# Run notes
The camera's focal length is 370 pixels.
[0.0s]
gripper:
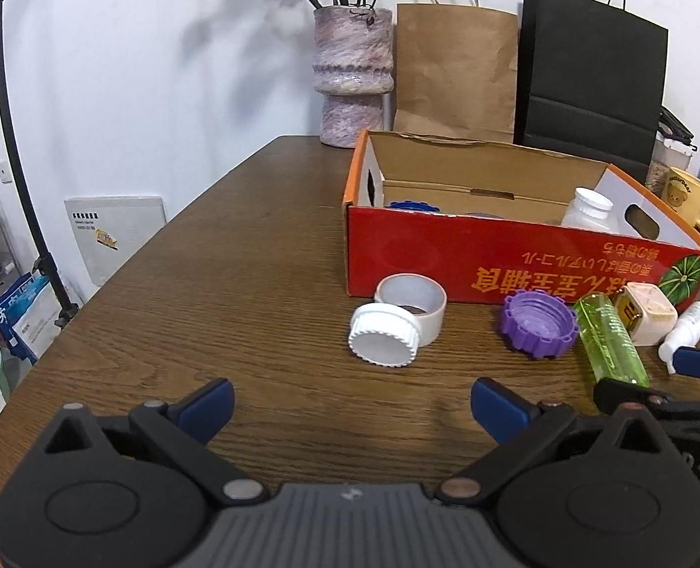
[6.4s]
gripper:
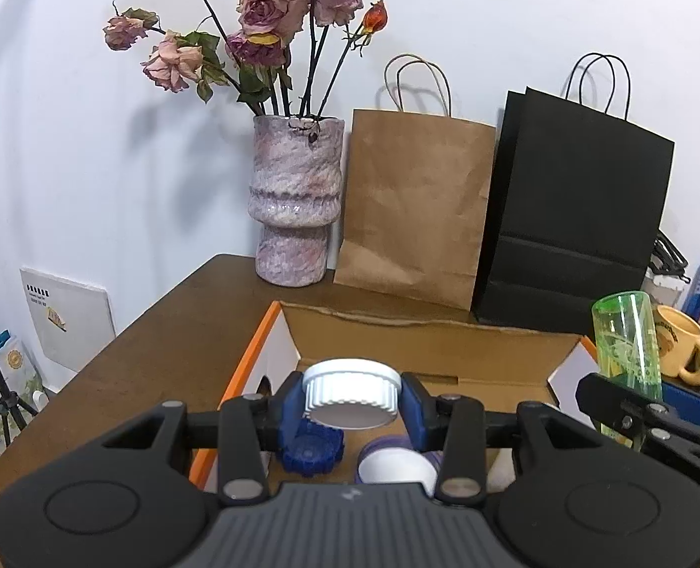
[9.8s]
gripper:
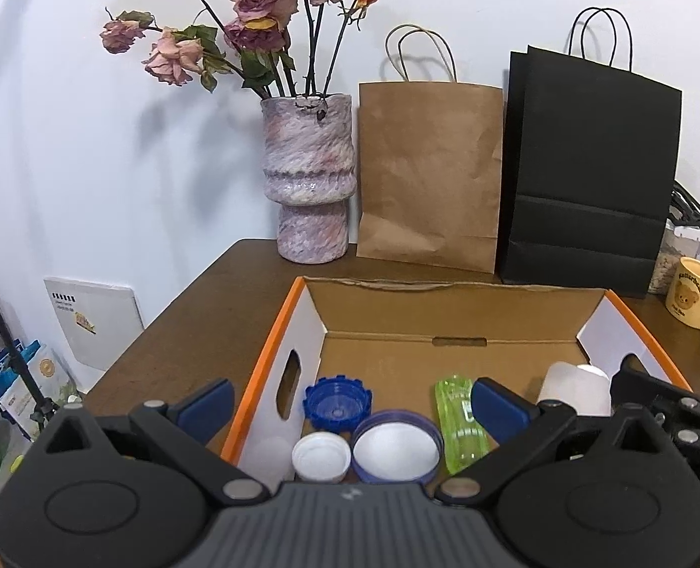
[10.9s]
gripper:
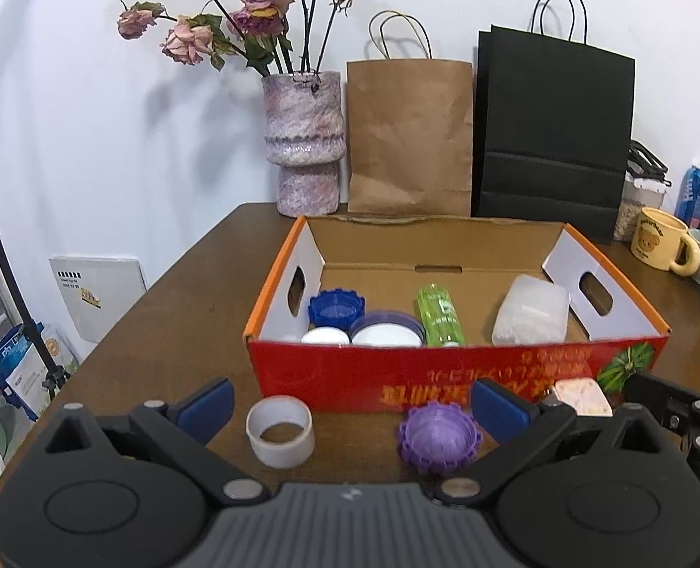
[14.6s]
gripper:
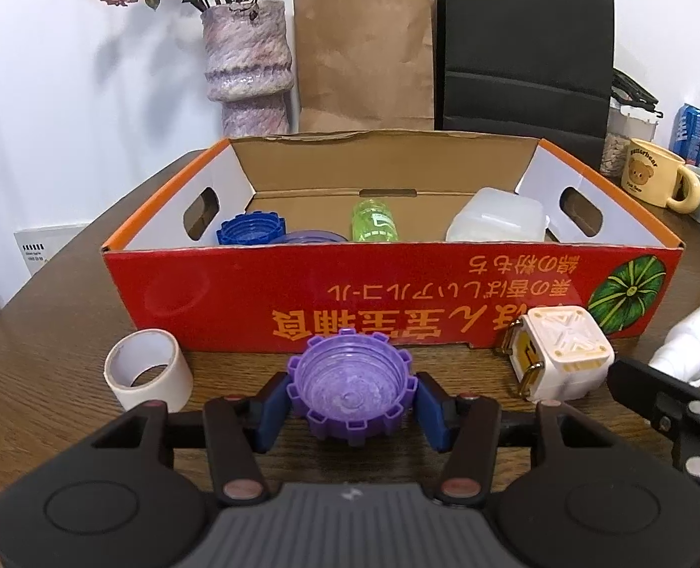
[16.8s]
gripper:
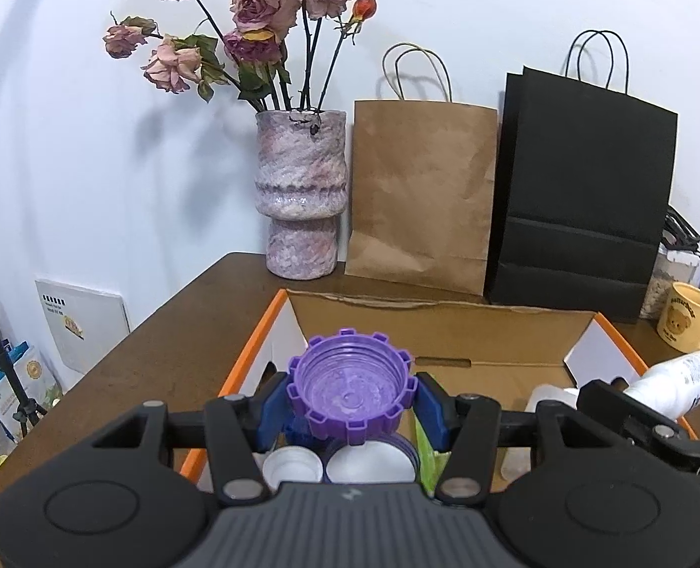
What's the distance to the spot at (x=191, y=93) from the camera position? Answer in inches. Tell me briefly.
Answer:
The depth is 22.6 inches.
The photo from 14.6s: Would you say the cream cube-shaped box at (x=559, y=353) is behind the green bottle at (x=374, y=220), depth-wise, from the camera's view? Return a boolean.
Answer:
False
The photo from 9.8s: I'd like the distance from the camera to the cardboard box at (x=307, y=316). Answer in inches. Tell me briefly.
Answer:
Roughly 13.7 inches.
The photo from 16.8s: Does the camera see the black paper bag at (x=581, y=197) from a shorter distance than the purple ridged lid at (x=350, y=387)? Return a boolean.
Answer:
False
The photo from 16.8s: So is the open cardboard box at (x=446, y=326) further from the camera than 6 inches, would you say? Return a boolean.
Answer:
True
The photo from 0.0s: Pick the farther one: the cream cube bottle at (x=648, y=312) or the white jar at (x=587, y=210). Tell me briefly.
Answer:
The white jar.
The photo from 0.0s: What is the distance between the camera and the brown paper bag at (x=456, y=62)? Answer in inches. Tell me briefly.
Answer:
I'd say 20.6 inches.
